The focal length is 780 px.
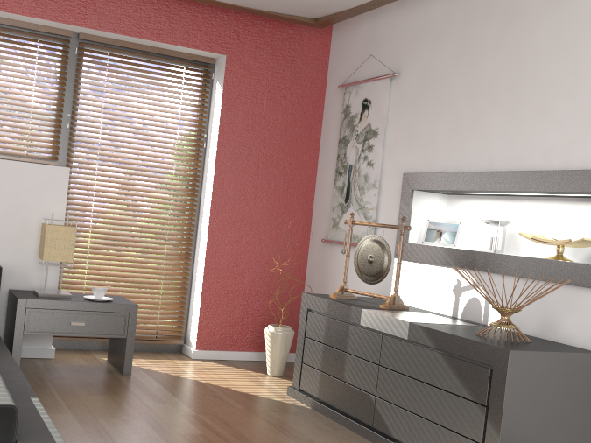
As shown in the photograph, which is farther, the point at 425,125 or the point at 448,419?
the point at 425,125

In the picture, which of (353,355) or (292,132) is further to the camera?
(292,132)

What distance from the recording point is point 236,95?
537cm

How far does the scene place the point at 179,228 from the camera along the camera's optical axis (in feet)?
17.8

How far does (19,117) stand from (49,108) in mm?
201

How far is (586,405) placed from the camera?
3225mm

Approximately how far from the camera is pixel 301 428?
3829 mm

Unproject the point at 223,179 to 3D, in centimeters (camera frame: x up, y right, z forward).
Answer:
(29, -50, 536)

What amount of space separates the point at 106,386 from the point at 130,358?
0.37 metres

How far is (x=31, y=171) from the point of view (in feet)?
15.3

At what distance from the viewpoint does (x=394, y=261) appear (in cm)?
473

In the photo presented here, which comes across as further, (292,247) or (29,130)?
(292,247)

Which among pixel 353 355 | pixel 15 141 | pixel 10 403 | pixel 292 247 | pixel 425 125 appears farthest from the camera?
pixel 292 247

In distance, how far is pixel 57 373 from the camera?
4372 mm

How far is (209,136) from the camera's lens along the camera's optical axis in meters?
5.46

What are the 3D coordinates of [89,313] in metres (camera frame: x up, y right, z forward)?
(-0.54, -1.19, 4.43)

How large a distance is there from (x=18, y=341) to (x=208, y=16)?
2486mm

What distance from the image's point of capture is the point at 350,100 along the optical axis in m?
5.33

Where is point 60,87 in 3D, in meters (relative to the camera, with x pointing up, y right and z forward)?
(0.89, -1.55, 5.03)

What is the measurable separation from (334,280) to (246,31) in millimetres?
1820

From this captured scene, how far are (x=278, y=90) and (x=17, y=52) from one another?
1.78 m

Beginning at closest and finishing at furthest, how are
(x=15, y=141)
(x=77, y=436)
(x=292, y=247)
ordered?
(x=77, y=436) < (x=15, y=141) < (x=292, y=247)

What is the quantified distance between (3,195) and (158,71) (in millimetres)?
1426
